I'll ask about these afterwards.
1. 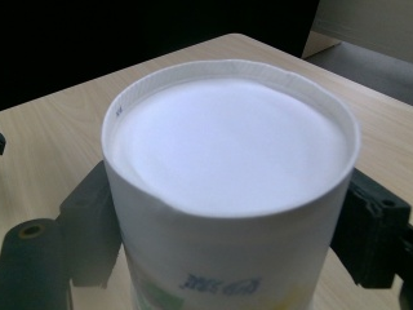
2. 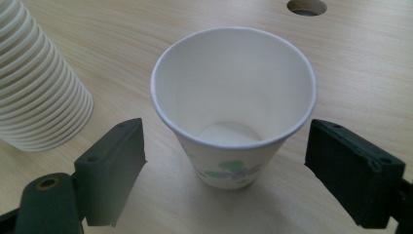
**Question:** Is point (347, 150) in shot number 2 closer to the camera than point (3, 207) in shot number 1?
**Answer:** yes

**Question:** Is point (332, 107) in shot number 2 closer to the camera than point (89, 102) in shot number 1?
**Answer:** yes

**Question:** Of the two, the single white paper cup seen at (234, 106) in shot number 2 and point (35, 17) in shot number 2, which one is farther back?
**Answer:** point (35, 17) in shot number 2

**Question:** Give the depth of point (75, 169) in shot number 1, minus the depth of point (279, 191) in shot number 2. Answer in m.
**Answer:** 0.165 meters

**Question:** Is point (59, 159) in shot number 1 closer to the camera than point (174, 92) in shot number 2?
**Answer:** no

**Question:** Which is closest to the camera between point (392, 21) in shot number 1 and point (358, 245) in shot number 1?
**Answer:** point (358, 245) in shot number 1

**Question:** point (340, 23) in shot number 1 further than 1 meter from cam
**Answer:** yes

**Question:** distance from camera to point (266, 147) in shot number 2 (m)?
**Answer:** 0.077 meters

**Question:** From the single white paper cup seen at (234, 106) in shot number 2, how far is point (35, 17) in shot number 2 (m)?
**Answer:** 0.339 meters

